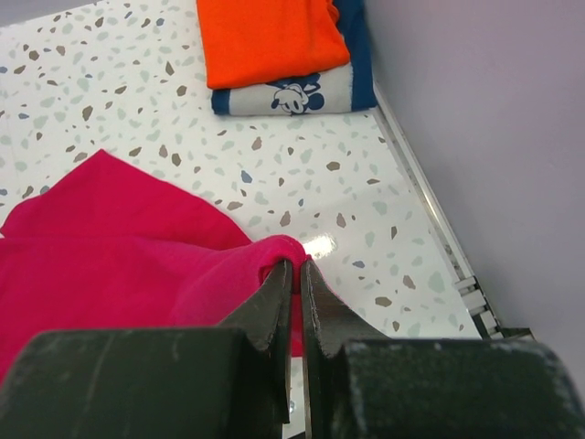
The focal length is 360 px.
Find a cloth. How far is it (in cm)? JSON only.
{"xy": [259, 41], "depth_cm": 48.8}
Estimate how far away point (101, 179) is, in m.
0.486
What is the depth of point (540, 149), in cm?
33.8
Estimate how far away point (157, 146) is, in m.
0.510
